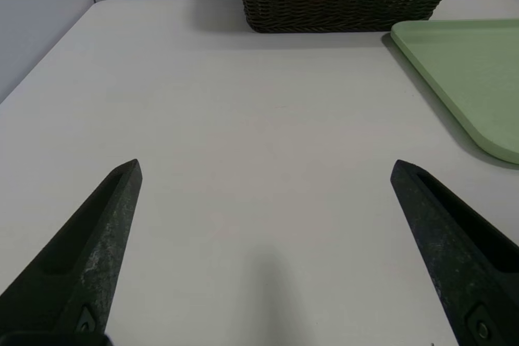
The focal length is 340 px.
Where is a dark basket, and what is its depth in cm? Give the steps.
Location: (344, 14)
Edges: (244, 13), (432, 13)
Apparent size = 432 - 244 = 188 px
True size ~ 23.2 cm
Distance = focal length * true size / apparent size = 340 * 23.2 / 188 = 42.0 cm
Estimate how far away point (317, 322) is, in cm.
17.7
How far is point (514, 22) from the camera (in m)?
0.41
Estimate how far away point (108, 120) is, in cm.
31.1
